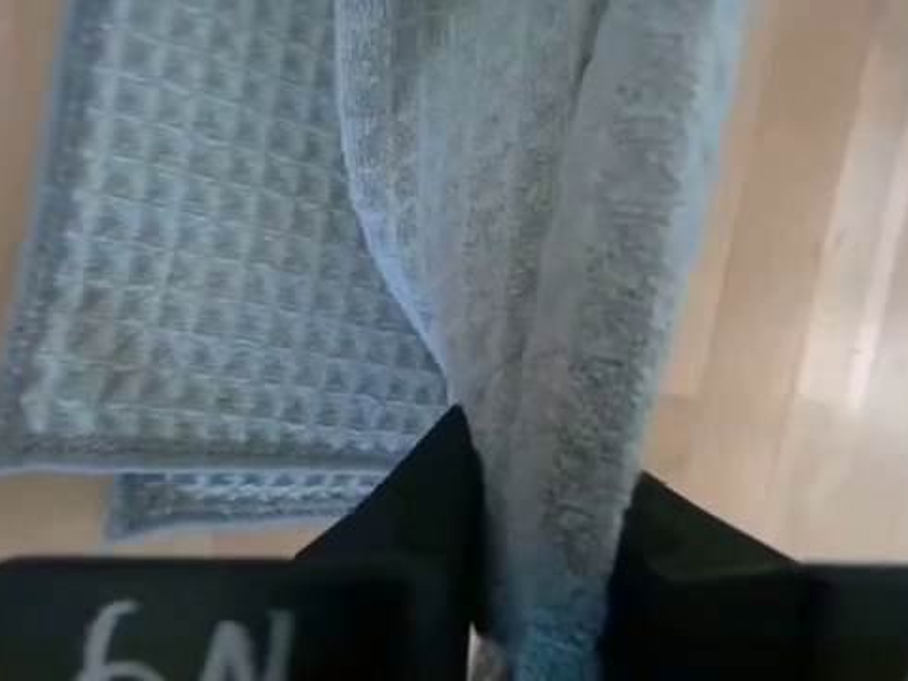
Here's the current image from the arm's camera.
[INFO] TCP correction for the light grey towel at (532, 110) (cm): 0 right, 6 up
